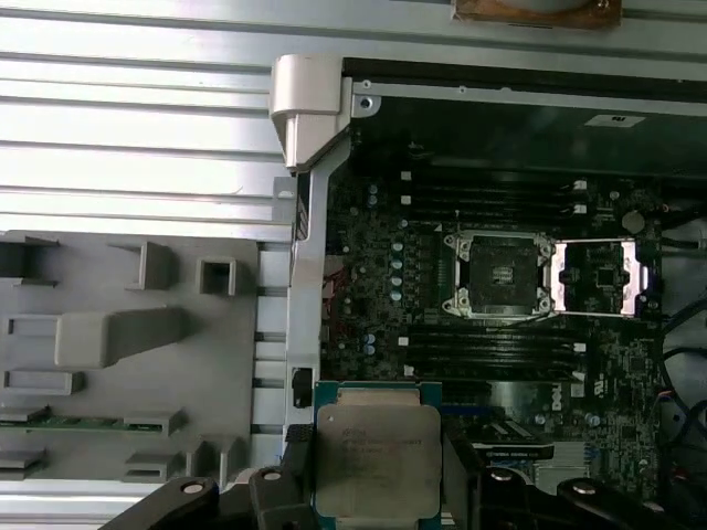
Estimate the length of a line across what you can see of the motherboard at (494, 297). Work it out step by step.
Real span ≈ 22.5 cm
Edges: (485, 450), (503, 171)
Apparent span = √((503 - 485)² + (450 - 171)²) = 280 px
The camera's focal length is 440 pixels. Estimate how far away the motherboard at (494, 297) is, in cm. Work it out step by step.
Distance = focal length × real span / apparent span = 440 × 22.5 / 280 = 35.4 cm
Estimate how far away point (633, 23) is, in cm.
41.6
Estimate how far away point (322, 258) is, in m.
0.231
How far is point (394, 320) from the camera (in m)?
0.367
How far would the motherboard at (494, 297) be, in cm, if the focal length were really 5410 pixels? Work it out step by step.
Distance = focal length × real span / apparent span = 5410 × 22.5 / 280 = 434.7 cm
